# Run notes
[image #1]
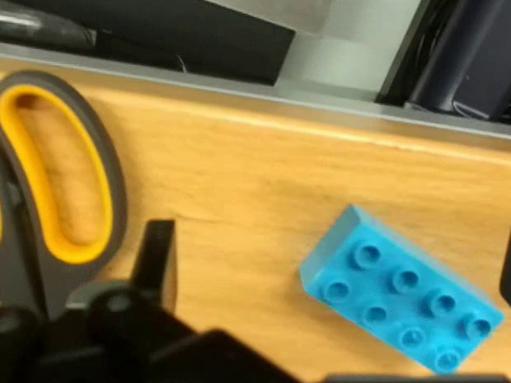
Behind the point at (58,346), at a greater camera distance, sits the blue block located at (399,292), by 10.5 centimetres.
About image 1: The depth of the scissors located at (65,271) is 21.5 centimetres.
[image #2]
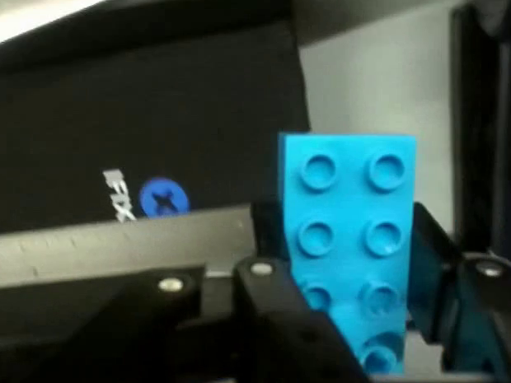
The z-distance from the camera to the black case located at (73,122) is 26.3 centimetres.
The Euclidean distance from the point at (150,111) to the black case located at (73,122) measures 3.4 centimetres.
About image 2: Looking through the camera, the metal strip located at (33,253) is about 26.9 centimetres away.
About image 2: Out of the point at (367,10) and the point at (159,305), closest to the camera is the point at (159,305).
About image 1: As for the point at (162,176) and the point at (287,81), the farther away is the point at (287,81).
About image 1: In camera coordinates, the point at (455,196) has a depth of 22.1 centimetres.
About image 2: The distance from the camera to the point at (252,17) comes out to 25.2 centimetres.
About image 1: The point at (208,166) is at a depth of 21.5 centimetres.
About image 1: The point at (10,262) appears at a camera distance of 21.2 centimetres.
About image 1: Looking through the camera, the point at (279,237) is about 22.5 centimetres away.
